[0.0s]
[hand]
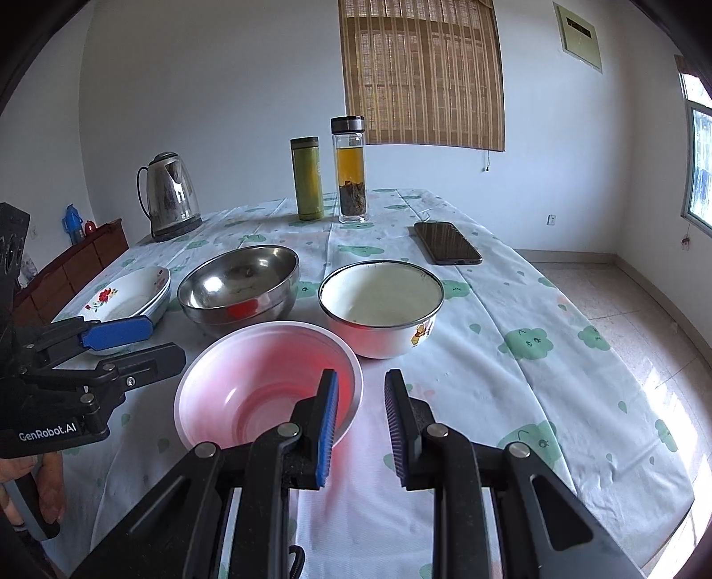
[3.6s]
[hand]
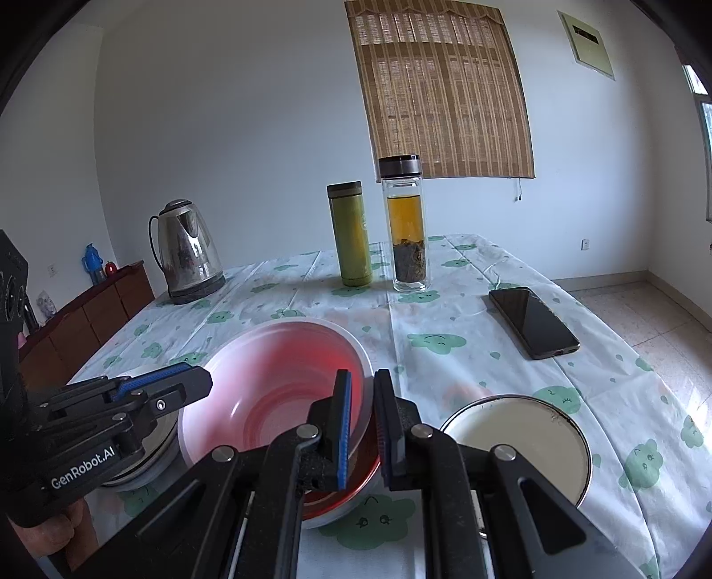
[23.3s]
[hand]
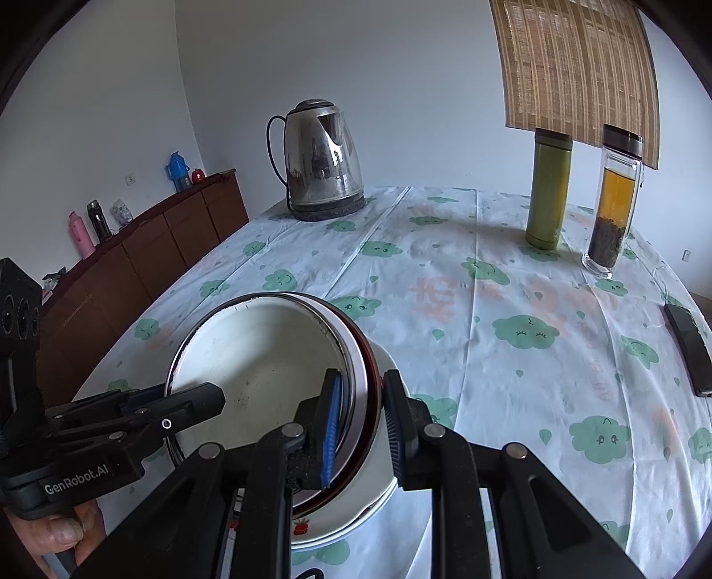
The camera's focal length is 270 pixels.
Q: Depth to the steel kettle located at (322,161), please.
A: 46.9 centimeters.
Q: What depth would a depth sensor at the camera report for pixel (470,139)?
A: 129.3 centimeters.
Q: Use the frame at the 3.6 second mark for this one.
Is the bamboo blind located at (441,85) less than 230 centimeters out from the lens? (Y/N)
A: Y.
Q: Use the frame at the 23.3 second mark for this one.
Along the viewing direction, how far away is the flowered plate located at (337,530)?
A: 10.1 centimeters.
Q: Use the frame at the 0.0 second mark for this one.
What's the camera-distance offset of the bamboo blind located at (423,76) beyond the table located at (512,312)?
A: 106.7 centimeters.
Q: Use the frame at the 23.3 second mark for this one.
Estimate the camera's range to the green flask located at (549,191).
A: 29.5 centimeters.
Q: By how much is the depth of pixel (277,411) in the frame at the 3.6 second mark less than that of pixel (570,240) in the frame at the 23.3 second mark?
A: 18.8 centimeters.
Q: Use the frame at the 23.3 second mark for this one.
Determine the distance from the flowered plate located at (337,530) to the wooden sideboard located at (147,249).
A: 200.7 centimeters.
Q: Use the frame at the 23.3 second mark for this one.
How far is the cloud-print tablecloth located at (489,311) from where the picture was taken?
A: 26.2 centimeters.
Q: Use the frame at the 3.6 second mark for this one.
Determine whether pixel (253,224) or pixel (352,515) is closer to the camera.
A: Pixel (352,515).
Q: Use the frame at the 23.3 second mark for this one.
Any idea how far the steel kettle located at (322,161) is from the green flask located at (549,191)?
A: 40.2 centimeters.
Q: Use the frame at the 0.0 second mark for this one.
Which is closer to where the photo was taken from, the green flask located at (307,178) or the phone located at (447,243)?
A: The phone.
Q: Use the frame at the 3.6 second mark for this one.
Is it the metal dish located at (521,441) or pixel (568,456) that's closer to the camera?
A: Pixel (568,456).
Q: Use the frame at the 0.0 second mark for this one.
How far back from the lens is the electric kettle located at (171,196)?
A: 57.2 centimeters.
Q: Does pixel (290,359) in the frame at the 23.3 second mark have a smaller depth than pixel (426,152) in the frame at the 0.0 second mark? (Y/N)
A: Y.
